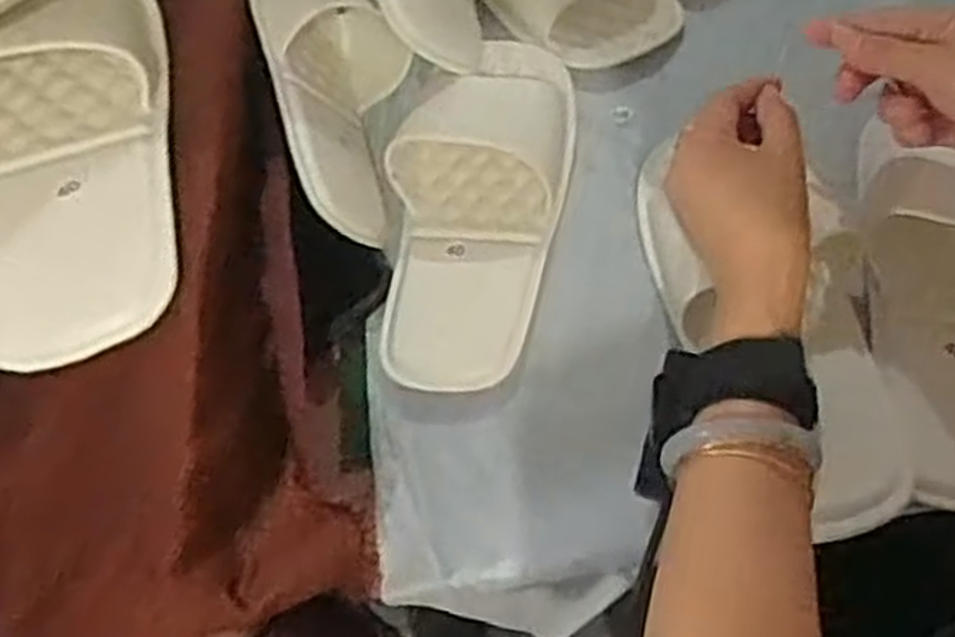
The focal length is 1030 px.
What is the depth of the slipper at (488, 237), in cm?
58.2
